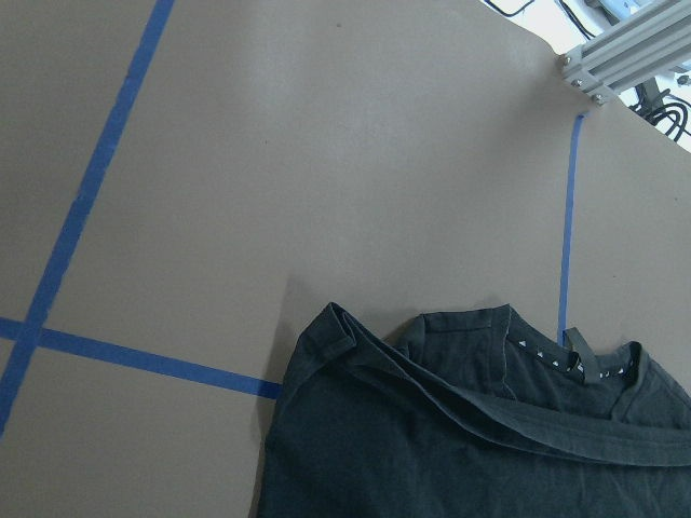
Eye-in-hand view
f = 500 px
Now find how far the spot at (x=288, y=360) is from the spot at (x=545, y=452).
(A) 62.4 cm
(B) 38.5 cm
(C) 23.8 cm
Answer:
(C)
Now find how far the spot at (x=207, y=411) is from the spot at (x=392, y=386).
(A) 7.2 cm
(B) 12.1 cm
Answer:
(B)
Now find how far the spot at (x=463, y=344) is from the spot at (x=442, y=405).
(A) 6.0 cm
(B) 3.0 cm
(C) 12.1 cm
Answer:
(A)
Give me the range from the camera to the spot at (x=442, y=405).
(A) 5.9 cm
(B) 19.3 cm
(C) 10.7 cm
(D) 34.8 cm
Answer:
(D)
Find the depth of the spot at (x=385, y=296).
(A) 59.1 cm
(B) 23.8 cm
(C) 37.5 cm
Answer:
(C)
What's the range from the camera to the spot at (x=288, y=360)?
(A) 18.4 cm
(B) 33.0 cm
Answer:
(B)
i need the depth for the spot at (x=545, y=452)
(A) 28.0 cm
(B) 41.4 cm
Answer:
(B)
